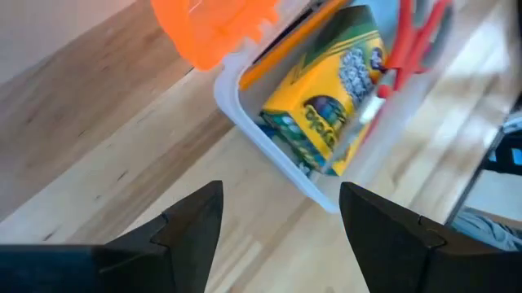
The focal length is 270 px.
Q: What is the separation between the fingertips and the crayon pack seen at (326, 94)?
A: 9.1 cm
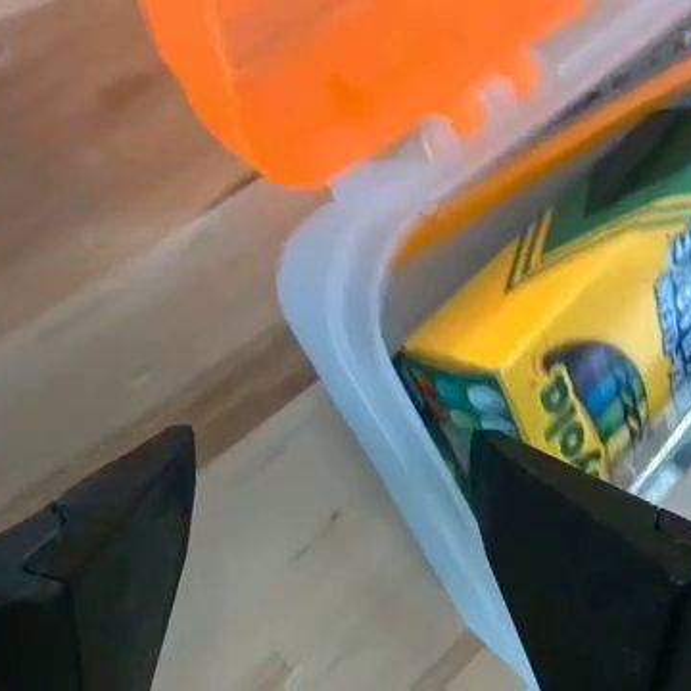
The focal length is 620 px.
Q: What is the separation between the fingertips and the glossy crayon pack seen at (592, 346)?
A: 6.5 cm
